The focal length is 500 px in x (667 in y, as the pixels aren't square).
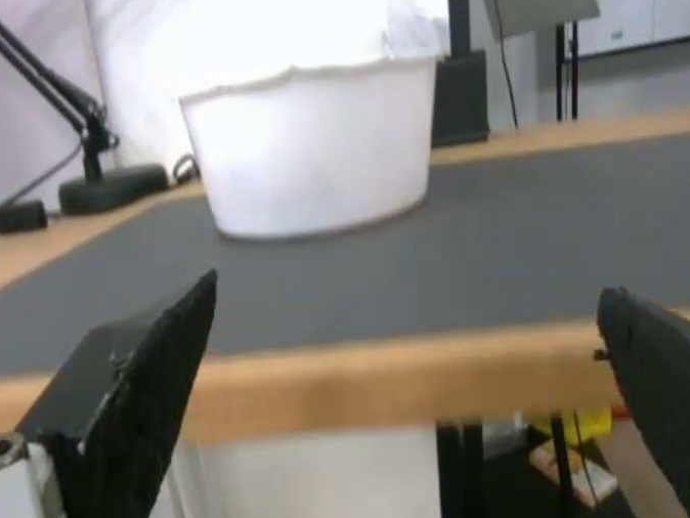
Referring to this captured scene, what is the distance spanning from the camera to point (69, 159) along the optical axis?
91.1 centimetres

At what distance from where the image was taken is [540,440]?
134.7 centimetres

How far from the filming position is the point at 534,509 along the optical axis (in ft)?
3.793

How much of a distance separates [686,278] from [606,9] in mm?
2903

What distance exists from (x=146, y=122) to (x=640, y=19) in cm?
271.1

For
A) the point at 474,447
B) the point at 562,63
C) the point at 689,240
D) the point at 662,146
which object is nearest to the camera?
the point at 689,240

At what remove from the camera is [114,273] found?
1.283ft

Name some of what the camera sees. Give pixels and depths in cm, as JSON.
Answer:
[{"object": "white bowl", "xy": [311, 148], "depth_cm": 37.3}, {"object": "mat", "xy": [542, 230], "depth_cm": 33.5}]

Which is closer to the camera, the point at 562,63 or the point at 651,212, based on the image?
the point at 651,212

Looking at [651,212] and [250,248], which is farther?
[250,248]

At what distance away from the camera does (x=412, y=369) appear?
0.692 ft

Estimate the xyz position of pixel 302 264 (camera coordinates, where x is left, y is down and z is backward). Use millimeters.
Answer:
(29, 3, -345)

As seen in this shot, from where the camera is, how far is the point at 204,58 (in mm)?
871

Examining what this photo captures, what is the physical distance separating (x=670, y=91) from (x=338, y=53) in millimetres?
2759

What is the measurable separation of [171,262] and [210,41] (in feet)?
1.807

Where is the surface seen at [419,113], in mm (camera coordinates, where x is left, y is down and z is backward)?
(-61, -89, -411)

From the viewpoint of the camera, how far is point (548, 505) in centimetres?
115.4

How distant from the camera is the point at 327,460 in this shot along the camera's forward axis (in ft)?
3.435
